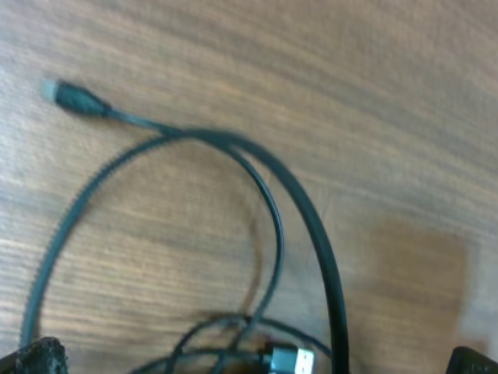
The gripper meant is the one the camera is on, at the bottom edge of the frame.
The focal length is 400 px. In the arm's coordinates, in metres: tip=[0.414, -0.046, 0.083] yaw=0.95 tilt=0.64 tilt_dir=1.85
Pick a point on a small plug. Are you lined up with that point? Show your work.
Small plug: at (73, 97)
Going straight down, the gripper lands at: (170, 300)
Offset right in the image: about -0.043 m
Offset up in the image: about 0.086 m
Image right, in the arm's axes = (cos(yaw), sin(yaw)) = (cos(0.95), sin(0.95)) = (0.582, 0.813)
Image up, in the arm's axes = (-sin(yaw), cos(yaw)) = (-0.813, 0.582)
Move = offset right * image right + offset up * image up = -0.043 * (0.582, 0.813) + 0.086 * (-0.813, 0.582) = (-0.095, 0.015) m
New position = tip + move = (0.414, -0.046) + (-0.095, 0.015) = (0.319, -0.031) m
Length of the move = sqrt((-0.095)^2 + 0.015^2) = 0.096 m
Lined up (within 0.02 m)? 0.096 >= 0.02, so no
